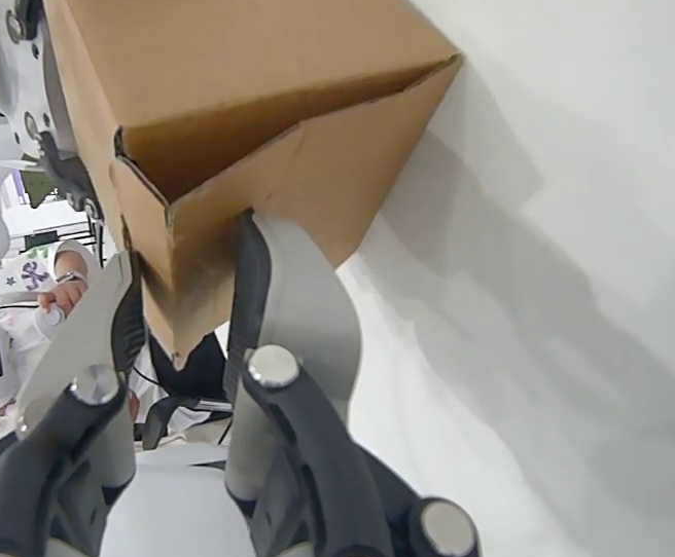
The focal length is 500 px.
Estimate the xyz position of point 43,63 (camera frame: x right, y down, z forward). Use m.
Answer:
(-0.098, -0.075, 0.146)

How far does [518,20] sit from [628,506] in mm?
96

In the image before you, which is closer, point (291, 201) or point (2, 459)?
point (2, 459)

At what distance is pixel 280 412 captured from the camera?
7.9 centimetres

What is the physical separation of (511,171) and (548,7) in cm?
3.1

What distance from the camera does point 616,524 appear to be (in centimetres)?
11.2

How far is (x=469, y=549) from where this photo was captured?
7.2cm

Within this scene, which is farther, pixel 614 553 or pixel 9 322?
pixel 9 322

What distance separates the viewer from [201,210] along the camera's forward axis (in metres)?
0.095

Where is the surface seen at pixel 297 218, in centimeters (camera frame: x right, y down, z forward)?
(-1.0, -1.6, 12.7)

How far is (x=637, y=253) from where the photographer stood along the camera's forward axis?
9.5 centimetres

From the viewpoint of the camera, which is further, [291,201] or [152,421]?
[152,421]

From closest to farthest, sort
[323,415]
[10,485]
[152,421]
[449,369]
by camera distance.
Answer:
[10,485], [323,415], [449,369], [152,421]

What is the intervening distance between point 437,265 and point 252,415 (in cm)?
7.6

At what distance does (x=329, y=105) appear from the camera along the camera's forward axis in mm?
105

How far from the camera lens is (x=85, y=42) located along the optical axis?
0.302ft

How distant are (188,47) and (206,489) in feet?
1.708

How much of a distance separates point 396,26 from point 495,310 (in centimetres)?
7.0

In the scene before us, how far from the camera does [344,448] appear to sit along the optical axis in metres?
0.077

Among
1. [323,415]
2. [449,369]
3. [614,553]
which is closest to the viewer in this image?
[323,415]

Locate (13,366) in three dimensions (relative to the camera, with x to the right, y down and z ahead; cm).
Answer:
(-60.0, 17.0, 82.5)

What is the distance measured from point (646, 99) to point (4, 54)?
0.654 ft

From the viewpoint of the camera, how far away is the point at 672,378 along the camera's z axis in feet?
0.313
